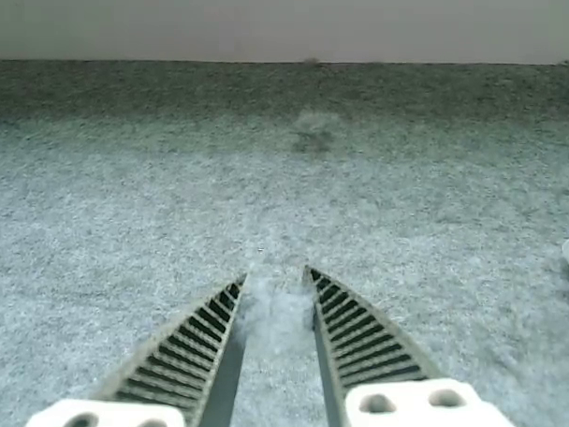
1. How far back from the lens is the pale wall seen at (279, 23), in metres? Reply in plain English.
0.414 metres.
2. The pale wall seen at (279, 23) to point (444, 58), how far, in metres? Reply in plain English.
Roughly 0.166 metres in a straight line.
3. What's the distance from my viewpoint to point (307, 388), in metres? Reply in plain English.
About 0.199 metres from the camera.
